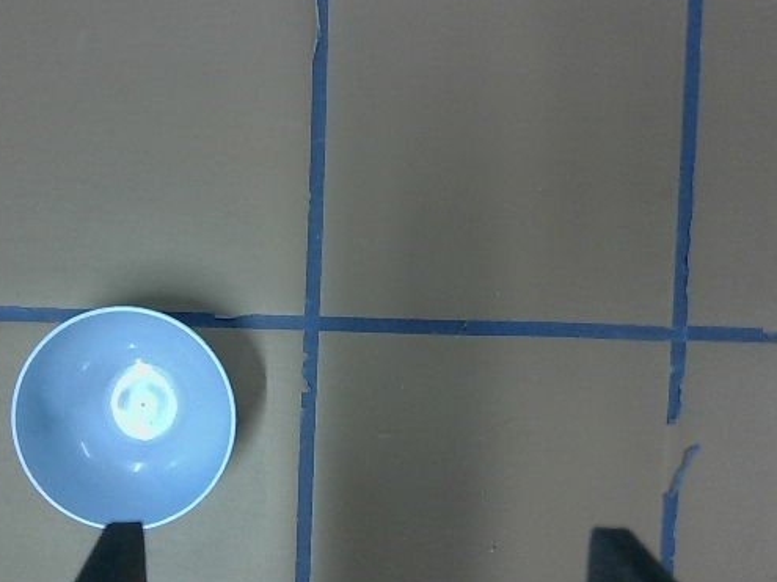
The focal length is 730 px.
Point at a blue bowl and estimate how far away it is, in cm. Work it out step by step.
Location: (123, 396)
Edge pixels: (11, 413), (234, 420)
Span in pixels = sqrt((234 - 11)^2 + (420 - 413)^2) = 223 px
Physical span: about 13.6 cm
Depth = focal length * physical span / span in pixels = 730 * 13.6 / 223 = 44.5 cm
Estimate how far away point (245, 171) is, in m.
0.48
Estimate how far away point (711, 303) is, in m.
0.47
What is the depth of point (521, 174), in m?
0.47
